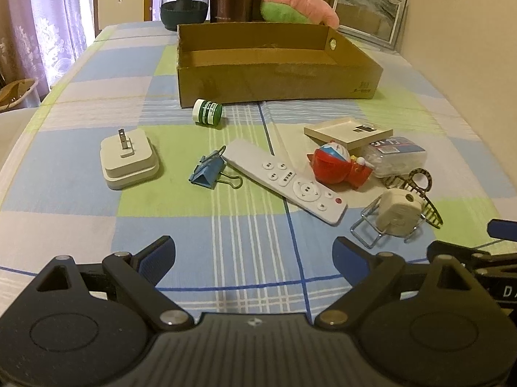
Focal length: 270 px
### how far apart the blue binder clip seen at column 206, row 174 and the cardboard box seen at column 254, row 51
Roughly 0.357 meters in a straight line.

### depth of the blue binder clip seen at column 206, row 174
It's 0.278 meters away.

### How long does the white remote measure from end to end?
I'd put the white remote at 0.146 meters.

